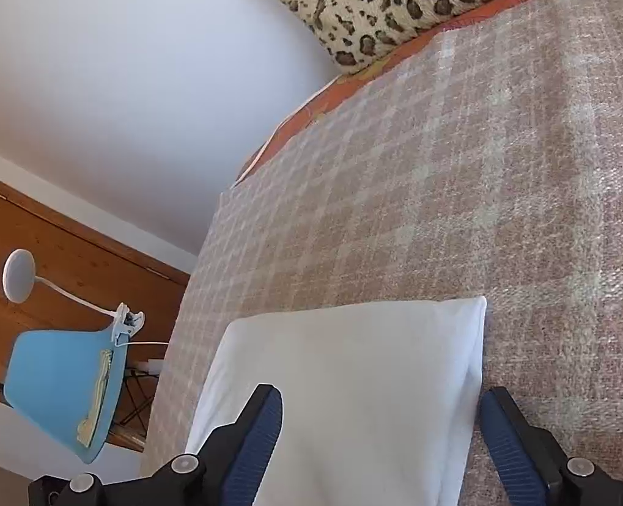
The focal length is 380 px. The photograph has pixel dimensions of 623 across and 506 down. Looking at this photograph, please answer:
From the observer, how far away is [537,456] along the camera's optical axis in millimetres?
65

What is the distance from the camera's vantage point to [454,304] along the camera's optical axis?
13.5 centimetres

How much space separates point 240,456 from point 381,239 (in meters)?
0.141

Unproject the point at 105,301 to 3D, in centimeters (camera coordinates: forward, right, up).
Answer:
(147.5, -92.0, -18.6)

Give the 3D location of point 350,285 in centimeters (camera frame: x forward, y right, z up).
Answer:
(20.4, 2.1, -1.8)

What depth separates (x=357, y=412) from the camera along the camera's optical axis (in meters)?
0.144

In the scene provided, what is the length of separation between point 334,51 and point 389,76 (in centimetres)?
11.2

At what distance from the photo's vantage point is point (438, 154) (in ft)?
0.624

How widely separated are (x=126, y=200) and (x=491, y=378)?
151.2cm

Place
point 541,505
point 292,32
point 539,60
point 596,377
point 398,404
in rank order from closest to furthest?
1. point 541,505
2. point 596,377
3. point 398,404
4. point 539,60
5. point 292,32

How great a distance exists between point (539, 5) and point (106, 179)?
54.08 inches

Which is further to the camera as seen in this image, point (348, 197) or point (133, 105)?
point (133, 105)

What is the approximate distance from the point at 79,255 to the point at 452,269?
1716 millimetres

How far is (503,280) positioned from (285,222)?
228 mm

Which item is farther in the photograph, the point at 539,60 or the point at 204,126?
the point at 204,126

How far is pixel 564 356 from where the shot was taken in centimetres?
9.1

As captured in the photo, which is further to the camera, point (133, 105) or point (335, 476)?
point (133, 105)

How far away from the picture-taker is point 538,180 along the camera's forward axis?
0.128 meters

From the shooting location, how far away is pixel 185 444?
1.087 ft

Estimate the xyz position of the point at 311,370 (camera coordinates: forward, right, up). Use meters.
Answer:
(0.182, -0.001, -0.058)

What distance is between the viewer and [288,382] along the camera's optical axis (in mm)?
192

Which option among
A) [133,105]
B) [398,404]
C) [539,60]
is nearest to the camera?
[398,404]

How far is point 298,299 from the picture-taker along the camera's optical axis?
24.7cm
